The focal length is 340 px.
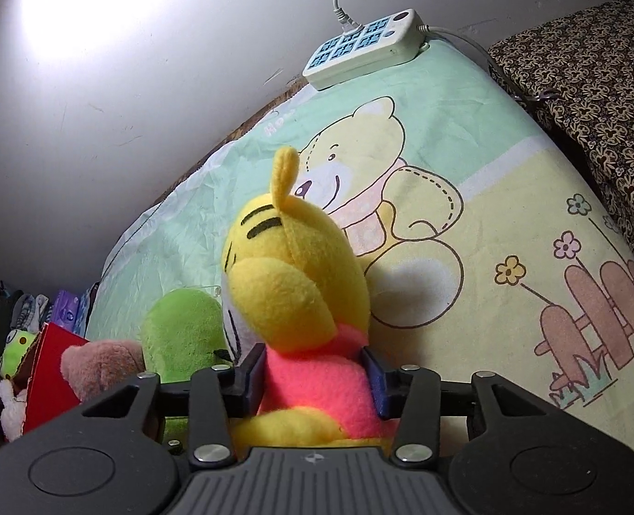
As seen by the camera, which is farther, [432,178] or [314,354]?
[432,178]

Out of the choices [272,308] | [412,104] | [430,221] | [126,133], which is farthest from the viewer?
[126,133]

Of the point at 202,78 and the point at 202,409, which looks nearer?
the point at 202,409

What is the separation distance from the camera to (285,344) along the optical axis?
0.119 meters

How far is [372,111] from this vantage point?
0.333m

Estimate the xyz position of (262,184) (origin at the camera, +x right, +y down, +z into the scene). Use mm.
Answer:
(-65, -87, 400)

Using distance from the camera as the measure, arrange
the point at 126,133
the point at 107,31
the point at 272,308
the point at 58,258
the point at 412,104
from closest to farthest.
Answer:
the point at 272,308
the point at 412,104
the point at 107,31
the point at 126,133
the point at 58,258

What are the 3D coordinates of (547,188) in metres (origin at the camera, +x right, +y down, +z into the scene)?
(0.144, -0.045, 0.179)

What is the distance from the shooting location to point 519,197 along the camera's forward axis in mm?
190

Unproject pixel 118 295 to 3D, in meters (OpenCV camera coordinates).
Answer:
(-0.358, 0.065, 0.548)

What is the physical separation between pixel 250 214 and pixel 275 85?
48.6 cm

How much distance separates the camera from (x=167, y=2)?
0.398m

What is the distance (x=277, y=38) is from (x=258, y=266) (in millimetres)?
507

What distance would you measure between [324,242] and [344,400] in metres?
0.063

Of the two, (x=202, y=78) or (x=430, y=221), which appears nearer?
(x=430, y=221)

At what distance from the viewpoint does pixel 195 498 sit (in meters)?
0.042

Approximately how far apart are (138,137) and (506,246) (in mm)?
653

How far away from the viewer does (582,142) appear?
0.303 metres

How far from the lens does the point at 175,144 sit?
0.610 meters

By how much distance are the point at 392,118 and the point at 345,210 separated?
11.0 cm

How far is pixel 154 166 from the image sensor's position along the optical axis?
640 mm

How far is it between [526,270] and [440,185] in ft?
0.310

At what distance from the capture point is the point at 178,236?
476mm
